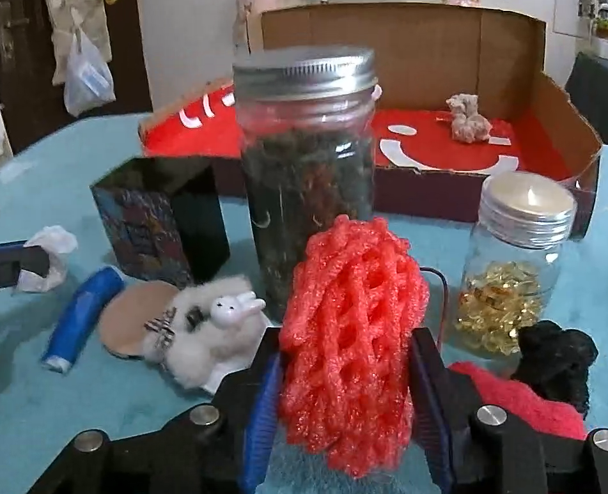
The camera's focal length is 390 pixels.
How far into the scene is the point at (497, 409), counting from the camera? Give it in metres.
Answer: Approx. 0.072 metres
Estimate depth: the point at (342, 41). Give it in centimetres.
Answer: Approx. 44.4 centimetres
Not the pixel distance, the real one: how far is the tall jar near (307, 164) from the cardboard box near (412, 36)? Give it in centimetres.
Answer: Approx. 36.7 centimetres
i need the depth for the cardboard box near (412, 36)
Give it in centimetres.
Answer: Approx. 41.0 centimetres
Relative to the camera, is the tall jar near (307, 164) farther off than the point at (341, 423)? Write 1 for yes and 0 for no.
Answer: 1
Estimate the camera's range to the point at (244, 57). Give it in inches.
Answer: Approx. 5.8 inches
